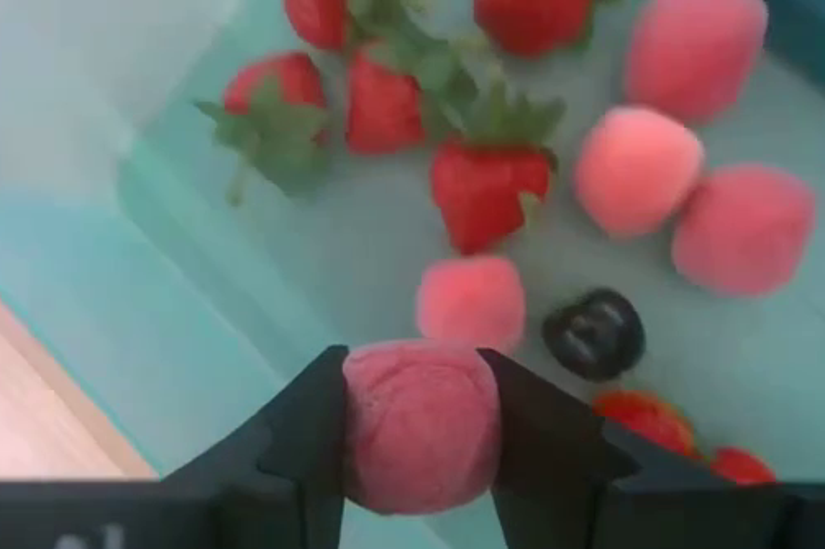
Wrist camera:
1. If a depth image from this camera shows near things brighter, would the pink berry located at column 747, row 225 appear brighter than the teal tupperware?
Yes
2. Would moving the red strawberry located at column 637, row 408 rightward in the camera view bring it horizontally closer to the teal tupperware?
No
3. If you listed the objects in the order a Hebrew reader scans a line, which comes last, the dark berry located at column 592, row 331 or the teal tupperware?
The teal tupperware
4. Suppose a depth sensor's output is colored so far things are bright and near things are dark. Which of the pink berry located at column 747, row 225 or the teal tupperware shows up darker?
The pink berry
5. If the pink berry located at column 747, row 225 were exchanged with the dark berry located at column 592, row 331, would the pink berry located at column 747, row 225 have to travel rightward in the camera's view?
No
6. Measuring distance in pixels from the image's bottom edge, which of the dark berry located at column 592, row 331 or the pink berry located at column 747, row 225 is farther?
The pink berry
